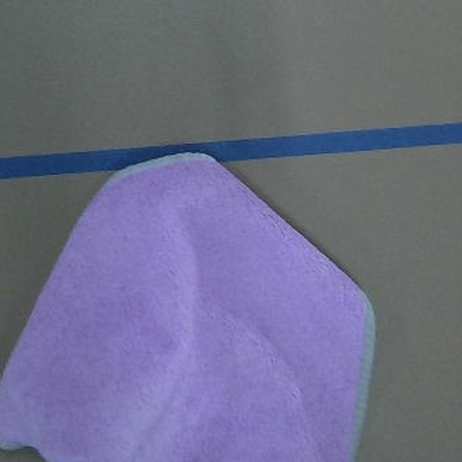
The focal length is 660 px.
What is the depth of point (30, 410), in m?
0.28
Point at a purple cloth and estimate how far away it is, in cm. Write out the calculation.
Position in the image: (189, 364)
Endpoints: (50, 275), (357, 433)
Apparent span = √((357 - 50)² + (433 - 275)²) = 345 px
Real span ≈ 16.9 cm
Distance = focal length × real span / apparent span = 660 × 16.9 / 345 = 32.3 cm
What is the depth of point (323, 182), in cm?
32.5
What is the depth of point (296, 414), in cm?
30.2
